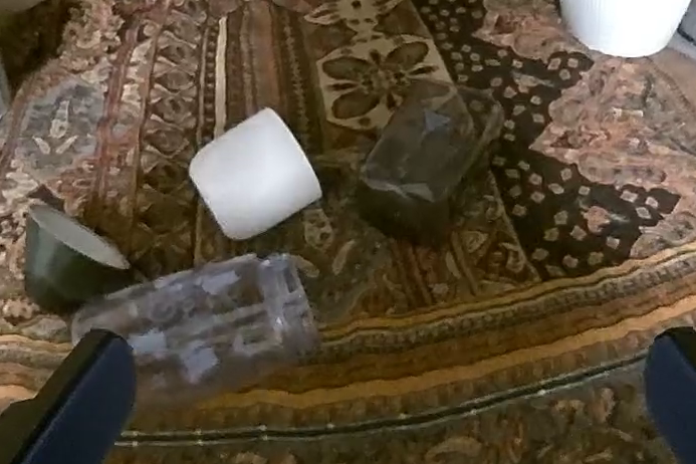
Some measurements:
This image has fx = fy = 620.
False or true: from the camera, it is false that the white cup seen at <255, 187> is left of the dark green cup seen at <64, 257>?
true
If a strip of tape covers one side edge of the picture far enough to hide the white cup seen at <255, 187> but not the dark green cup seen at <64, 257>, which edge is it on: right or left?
right
